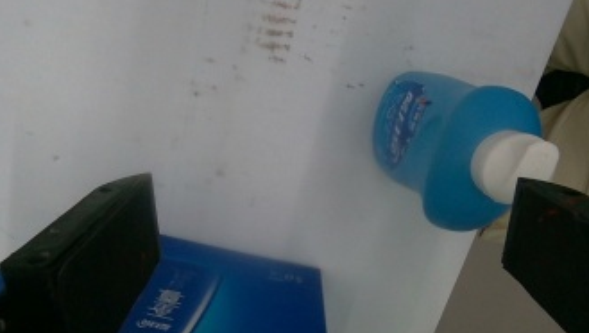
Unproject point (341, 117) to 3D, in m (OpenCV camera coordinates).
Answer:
(0.042, -0.045, 0.356)

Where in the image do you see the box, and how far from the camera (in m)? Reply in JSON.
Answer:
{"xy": [219, 321], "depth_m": 0.287}

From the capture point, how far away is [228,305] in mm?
307

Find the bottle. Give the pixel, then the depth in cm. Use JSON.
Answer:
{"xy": [448, 145], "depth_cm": 19.9}

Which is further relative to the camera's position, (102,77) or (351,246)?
(351,246)

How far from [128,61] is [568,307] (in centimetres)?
35.3

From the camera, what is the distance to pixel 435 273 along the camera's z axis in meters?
0.40

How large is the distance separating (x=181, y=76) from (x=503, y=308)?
1202 mm

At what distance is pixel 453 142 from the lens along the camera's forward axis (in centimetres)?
19.7

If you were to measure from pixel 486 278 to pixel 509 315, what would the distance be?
0.16 meters

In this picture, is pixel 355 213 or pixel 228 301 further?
pixel 355 213

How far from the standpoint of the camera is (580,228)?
0.244ft

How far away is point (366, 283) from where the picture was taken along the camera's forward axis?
1.317ft

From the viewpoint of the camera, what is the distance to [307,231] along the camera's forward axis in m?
0.39

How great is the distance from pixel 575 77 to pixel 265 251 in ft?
1.66

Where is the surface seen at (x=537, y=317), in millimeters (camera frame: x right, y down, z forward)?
(736, 458, 1176)

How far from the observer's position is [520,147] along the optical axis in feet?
0.55

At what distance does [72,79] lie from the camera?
344 millimetres

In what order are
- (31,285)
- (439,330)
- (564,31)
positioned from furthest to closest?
(439,330)
(564,31)
(31,285)
